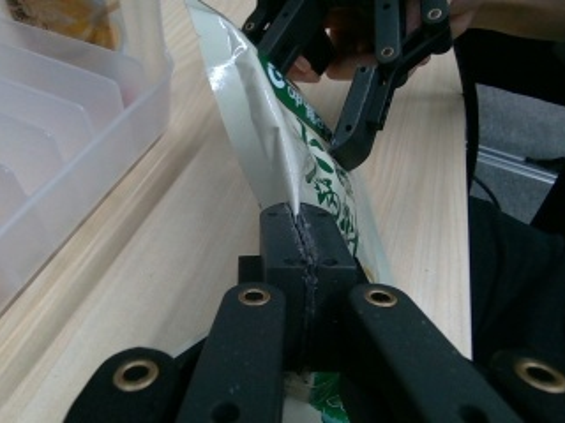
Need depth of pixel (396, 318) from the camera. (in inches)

2.7 in

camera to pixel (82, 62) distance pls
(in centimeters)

23.3 cm

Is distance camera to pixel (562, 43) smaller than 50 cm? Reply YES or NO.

YES

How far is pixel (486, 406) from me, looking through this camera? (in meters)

0.050 m

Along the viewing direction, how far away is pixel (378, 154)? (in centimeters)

29.1 cm

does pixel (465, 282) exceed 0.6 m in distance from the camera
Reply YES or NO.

NO

